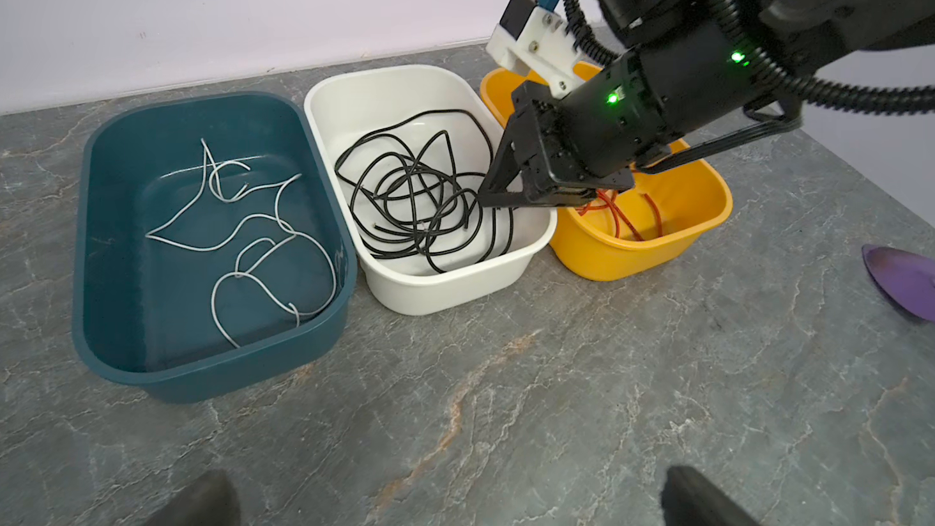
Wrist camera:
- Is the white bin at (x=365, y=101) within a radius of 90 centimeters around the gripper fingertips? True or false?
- True.
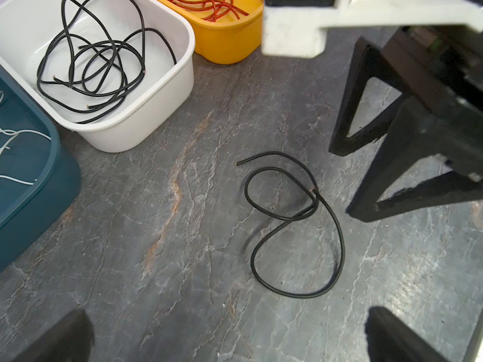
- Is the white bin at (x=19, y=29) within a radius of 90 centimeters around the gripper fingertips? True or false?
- True.
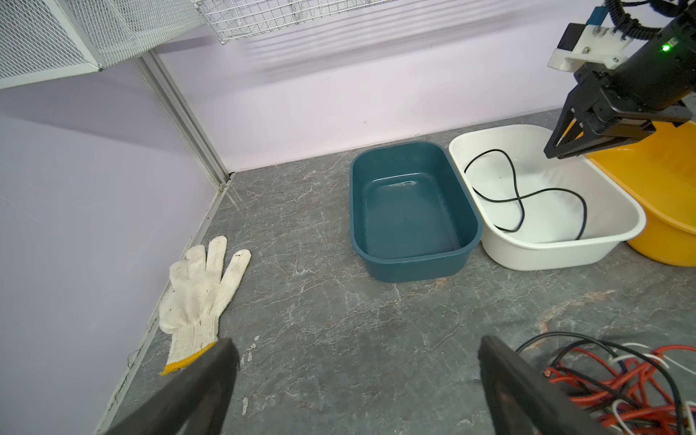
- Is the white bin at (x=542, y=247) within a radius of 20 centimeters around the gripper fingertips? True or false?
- False.
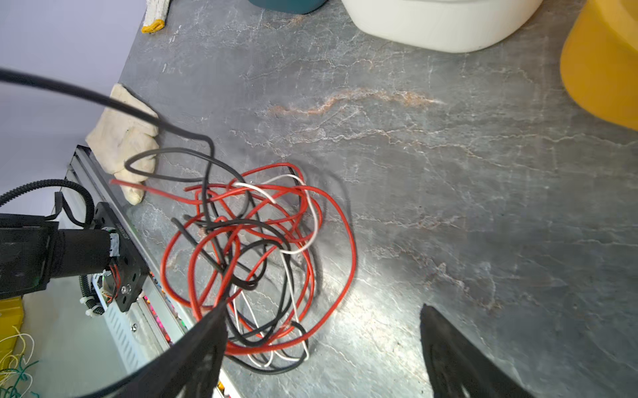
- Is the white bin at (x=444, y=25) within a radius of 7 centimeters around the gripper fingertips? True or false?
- False.
